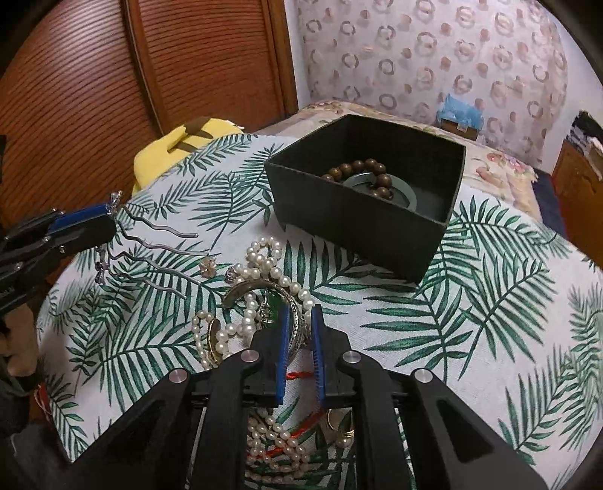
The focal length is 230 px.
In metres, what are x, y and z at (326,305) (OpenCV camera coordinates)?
(0.016, 0.032, 0.144)

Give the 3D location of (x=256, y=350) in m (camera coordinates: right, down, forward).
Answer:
(-0.017, 0.038, 0.084)

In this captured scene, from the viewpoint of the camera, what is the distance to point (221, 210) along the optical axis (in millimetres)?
221

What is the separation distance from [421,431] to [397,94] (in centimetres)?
210.3

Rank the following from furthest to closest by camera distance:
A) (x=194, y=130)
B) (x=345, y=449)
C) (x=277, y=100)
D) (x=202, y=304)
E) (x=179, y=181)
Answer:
1. (x=277, y=100)
2. (x=194, y=130)
3. (x=179, y=181)
4. (x=202, y=304)
5. (x=345, y=449)

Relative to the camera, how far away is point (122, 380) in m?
0.117

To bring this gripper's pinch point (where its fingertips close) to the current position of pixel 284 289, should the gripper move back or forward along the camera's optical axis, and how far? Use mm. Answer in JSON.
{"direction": "forward", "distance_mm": 21}

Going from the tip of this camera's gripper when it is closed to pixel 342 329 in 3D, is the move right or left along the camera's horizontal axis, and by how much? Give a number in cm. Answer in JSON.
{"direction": "right", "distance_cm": 2.4}

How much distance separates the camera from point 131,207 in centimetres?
26.6

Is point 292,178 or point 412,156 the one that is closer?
point 292,178

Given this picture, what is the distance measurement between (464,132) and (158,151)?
1795 millimetres

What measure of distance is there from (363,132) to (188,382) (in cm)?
24.4

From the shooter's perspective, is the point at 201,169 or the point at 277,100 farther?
the point at 277,100

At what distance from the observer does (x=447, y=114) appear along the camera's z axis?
1268 millimetres

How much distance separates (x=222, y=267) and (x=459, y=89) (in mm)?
2033

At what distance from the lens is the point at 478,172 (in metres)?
0.701

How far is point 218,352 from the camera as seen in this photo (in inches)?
5.03

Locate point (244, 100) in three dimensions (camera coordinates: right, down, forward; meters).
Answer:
(-0.267, -0.733, 0.910)

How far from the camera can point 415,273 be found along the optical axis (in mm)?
136

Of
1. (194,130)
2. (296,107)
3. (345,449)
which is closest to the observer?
(345,449)

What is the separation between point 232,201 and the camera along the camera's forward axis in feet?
0.748

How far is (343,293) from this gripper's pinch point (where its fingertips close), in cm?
3.4

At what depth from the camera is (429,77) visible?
1.189 metres

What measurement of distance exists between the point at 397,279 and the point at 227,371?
4.83 inches

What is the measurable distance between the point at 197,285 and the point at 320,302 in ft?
0.312

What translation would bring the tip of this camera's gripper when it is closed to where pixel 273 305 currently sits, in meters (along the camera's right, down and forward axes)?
(-0.018, -0.004, 0.014)

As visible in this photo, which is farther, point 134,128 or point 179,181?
point 134,128
